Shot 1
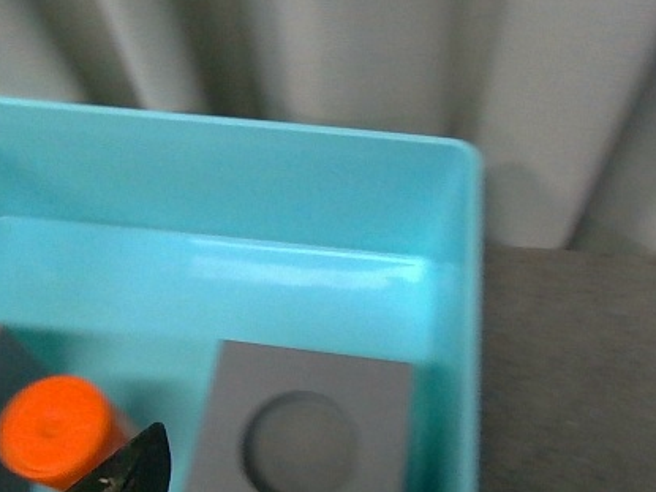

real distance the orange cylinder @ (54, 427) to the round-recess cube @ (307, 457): 4.3 inches
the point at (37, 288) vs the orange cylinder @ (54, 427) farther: the point at (37, 288)
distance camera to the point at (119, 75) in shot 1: 13.9 inches
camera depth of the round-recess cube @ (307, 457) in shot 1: 10.5 inches
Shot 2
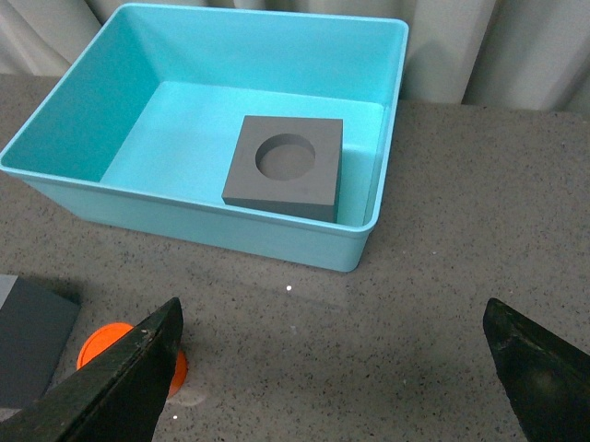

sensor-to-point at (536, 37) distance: 14.3 inches
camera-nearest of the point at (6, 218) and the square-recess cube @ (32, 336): the square-recess cube @ (32, 336)
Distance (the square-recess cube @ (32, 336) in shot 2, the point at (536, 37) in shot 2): 21.2 inches
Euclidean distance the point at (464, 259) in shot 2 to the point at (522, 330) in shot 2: 10.6 inches
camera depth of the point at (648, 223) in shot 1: 16.1 inches
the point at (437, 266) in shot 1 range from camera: 15.6 inches
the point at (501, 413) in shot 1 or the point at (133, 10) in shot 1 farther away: the point at (501, 413) in shot 1
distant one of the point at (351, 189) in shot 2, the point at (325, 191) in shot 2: the point at (351, 189) in shot 2
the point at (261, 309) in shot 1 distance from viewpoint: 15.3 inches
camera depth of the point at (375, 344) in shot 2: 12.0 inches
